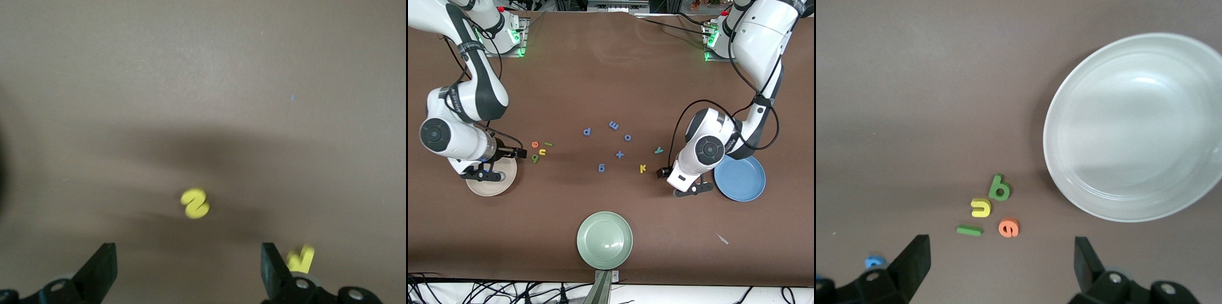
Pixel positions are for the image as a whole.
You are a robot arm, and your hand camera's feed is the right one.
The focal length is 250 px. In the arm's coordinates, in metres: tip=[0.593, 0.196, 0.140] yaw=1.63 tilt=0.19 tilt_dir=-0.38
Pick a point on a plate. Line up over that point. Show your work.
Plate: pixel (1134, 126)
Going straight down, the gripper lands at: (1019, 169)
Offset right in the image ≈ 0.126 m
Offset up in the image ≈ 0.054 m
Image right, in the arm's axes = (cos(yaw), sin(yaw)) = (cos(1.63), sin(1.63)) = (-0.059, 0.998)
Image up, in the arm's axes = (-sin(yaw), cos(yaw)) = (-0.998, -0.059)
Move = offset right · image right + offset up · image up = 0.126 · (-0.059, 0.998) + 0.054 · (-0.998, -0.059) = (-0.061, 0.123) m
New position = tip + move = (0.593, 0.196) + (-0.061, 0.123) = (0.532, 0.319) m
Distance to move = √((-0.061)² + 0.123²) = 0.137 m
Lined up to begin with (within 0.02 m)? 0.137 ≥ 0.02, so no
